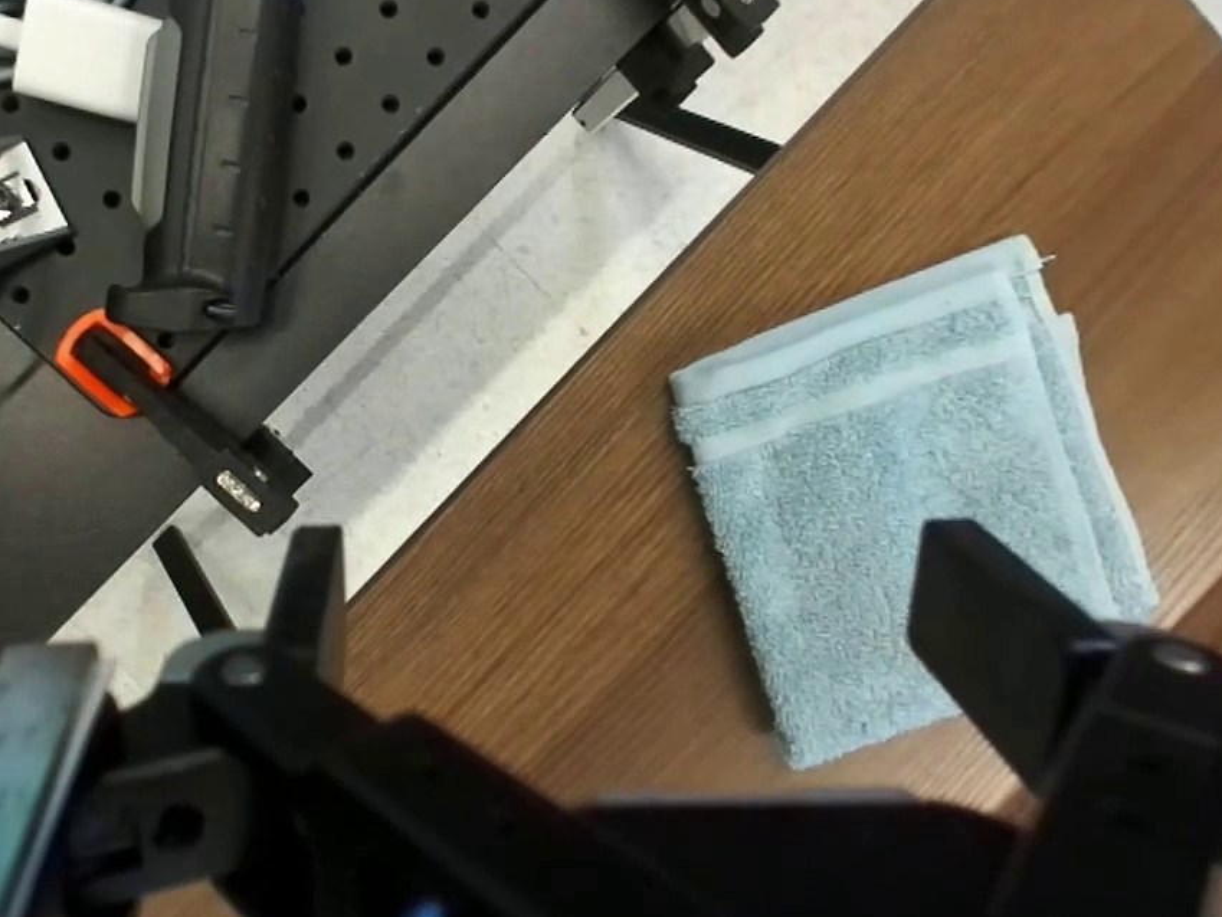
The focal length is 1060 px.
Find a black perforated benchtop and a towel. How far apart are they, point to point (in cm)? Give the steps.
Black perforated benchtop: at (459, 113), depth ≈ 42.8 cm
Towel: at (877, 529), depth ≈ 45.8 cm
Difference across the image ≈ 24.9 cm
Depth difference = 45.8 − 42.8 = 3.0 cm
Total distance = √(difference across the image² + depth difference²) = √(24.9² + 3.0²) = 25.1 cm
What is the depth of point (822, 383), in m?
0.450
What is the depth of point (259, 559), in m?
1.130
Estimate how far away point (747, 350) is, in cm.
44.7
